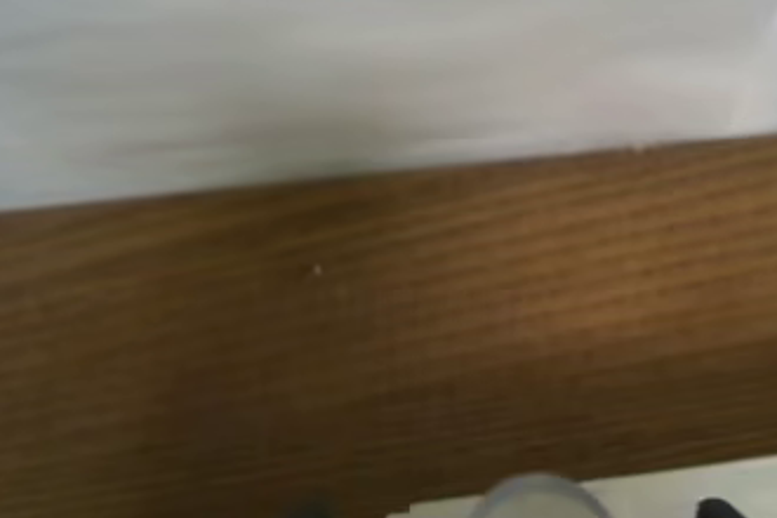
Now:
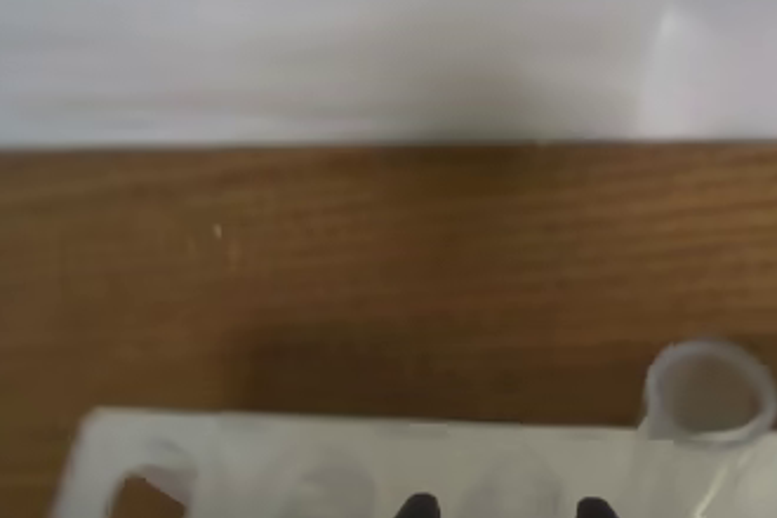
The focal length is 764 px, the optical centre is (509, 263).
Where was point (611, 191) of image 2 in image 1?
[716, 190]
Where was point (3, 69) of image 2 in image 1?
[65, 116]
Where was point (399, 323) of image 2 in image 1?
[537, 346]
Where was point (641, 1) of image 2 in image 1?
out of view
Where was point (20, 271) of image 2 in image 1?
[104, 337]
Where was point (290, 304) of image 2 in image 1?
[417, 340]
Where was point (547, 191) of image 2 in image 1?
[653, 196]
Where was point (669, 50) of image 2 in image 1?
[776, 41]
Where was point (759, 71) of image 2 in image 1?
out of view
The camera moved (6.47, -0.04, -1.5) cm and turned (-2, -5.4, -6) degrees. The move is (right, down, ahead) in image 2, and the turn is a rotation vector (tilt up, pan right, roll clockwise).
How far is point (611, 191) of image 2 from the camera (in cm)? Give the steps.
In image 1: (716, 190)
Lens distortion: small
With the camera's turn undone = (716, 190) rotated by (2, 5.4, 6) degrees = (805, 187)
Parallax in x = 805 - 611 = 194 px
Pixels from centre = 805 - 509 = 296 px
Depth = (focal length * move right - pixels from centre * move ahead) / parallax = (764 * 6.47 - 296 * (-1.5)) / 194 = (4943.08 - (-444)) / 194 = 5387.08 / 194 = 27.8 cm
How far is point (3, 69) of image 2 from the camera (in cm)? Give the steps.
In image 1: (65, 116)
Lens distortion: small
With the camera's turn undone = (65, 116) rotated by (2, 5.4, 6) degrees = (171, 55)
Parallax in x = 171 - 3 = 168 px
Pixels from centre = 171 - 509 = -338 px
Depth = (focal length * move right - pixels from centre * move ahead) / parallax = (764 * 6.47 - (-338) * (-1.5)) / 168 = (4943.08 - 507) / 168 = 4436.08 / 168 = 26.4 cm
